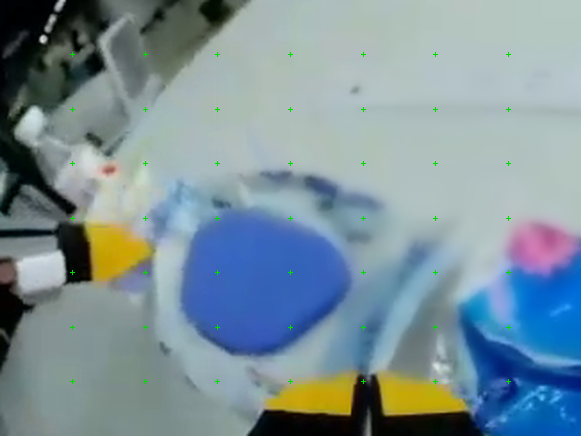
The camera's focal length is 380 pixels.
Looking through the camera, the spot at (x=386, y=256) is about 15.0cm away.
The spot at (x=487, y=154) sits 19.7cm from the camera.
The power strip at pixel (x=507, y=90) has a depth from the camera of 21.3cm.
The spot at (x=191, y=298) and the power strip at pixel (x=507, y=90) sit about 24.0cm from each other.
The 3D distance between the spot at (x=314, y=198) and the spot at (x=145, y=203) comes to 13.5cm.
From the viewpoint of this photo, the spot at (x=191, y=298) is 20.5cm away.
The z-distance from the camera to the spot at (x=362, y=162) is 25.2cm.
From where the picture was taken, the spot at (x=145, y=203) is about 25.9cm away.
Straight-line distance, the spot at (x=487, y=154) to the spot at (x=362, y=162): 8.6cm.
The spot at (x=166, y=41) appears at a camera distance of 418.9cm.
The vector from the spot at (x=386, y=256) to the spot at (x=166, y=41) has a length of 487.8cm.
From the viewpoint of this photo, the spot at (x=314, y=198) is 19.3cm away.
